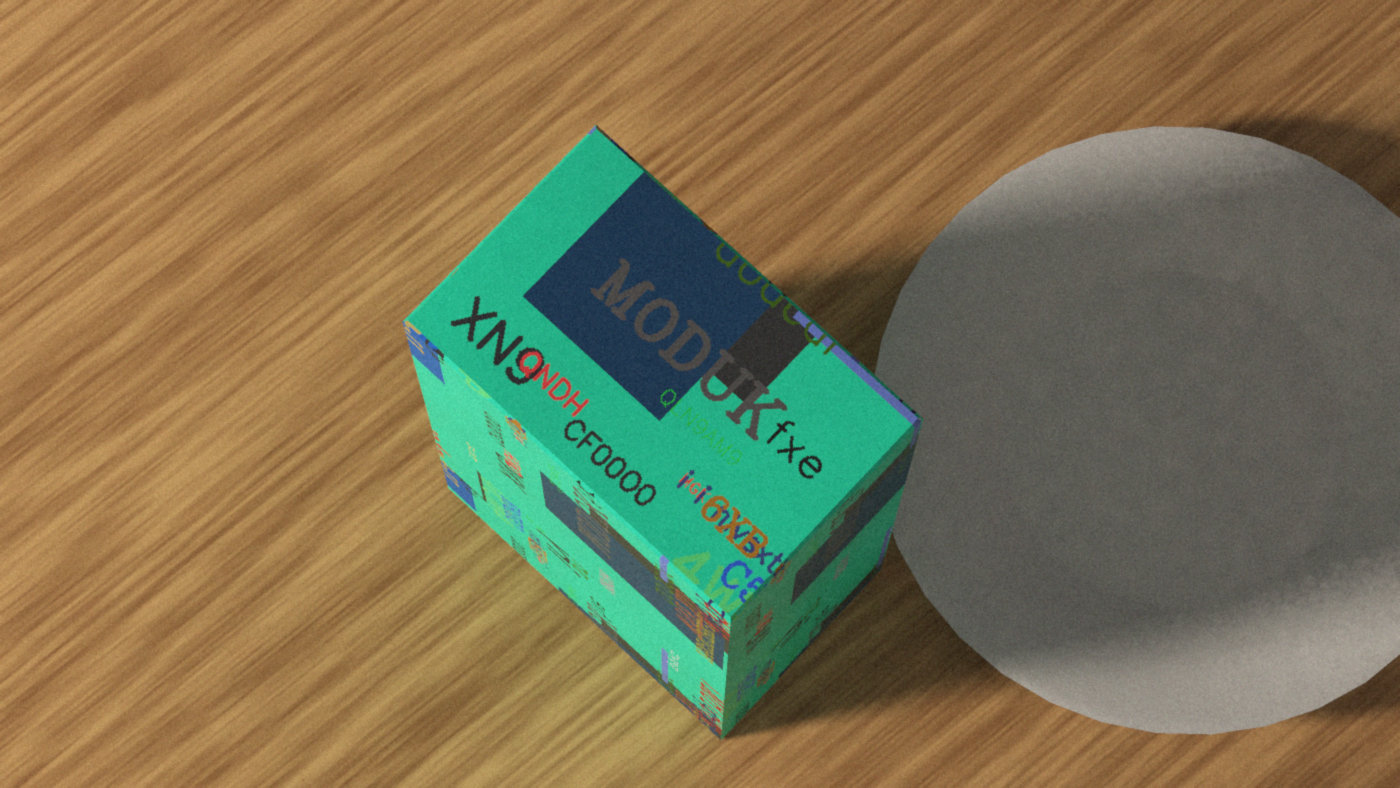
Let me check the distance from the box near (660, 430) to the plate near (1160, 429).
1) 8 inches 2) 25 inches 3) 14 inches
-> 1)
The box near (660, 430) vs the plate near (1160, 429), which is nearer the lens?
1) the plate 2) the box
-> 2)
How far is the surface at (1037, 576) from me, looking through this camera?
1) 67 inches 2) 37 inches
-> 2)
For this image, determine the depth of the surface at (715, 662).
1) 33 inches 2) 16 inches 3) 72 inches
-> 1)
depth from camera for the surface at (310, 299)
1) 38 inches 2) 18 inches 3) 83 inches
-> 1)
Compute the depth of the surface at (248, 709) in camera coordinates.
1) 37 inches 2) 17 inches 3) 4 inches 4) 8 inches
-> 1)
